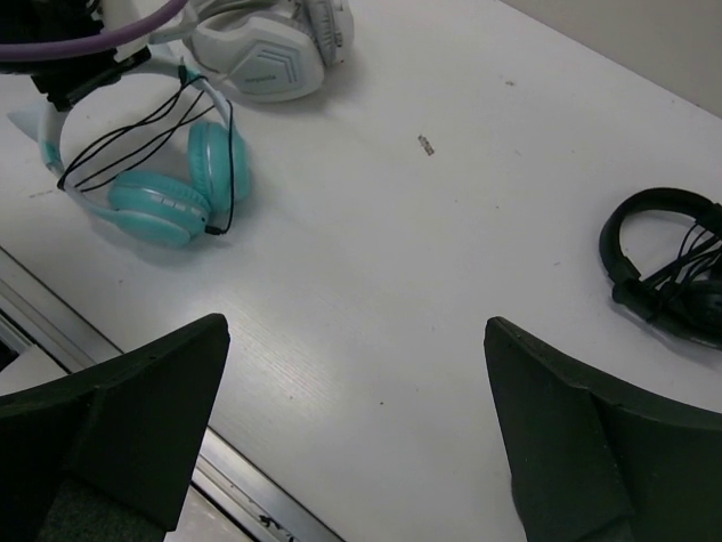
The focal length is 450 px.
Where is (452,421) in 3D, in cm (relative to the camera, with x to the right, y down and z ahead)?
(8.3, 13.7, 40.5)

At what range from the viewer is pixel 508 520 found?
37.4cm

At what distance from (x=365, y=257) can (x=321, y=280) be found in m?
0.053

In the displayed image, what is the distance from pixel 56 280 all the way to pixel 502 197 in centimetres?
47.5

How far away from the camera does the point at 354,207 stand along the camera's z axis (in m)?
0.494

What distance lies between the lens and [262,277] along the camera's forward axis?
45.2 cm

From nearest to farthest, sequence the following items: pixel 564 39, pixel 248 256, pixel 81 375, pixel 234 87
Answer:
1. pixel 81 375
2. pixel 248 256
3. pixel 234 87
4. pixel 564 39

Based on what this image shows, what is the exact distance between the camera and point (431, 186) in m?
0.513

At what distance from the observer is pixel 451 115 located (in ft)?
1.838

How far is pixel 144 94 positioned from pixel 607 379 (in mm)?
596

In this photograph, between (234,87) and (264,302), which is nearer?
(264,302)

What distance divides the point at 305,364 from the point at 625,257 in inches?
13.34

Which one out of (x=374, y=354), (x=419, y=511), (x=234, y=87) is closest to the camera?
(x=419, y=511)

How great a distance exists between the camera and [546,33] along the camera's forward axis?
0.640 m

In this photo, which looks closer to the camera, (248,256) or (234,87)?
(248,256)

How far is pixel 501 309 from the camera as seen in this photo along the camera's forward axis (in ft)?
1.491

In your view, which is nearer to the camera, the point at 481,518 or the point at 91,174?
the point at 481,518

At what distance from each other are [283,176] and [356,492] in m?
0.330

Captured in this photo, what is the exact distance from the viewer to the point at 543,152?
1.794 ft

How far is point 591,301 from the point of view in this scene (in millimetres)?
465

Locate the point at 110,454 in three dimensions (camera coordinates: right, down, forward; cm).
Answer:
(-4.7, 3.5, 8.5)

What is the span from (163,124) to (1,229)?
0.197 metres

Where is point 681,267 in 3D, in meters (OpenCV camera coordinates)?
(0.321, -0.003, 0.436)
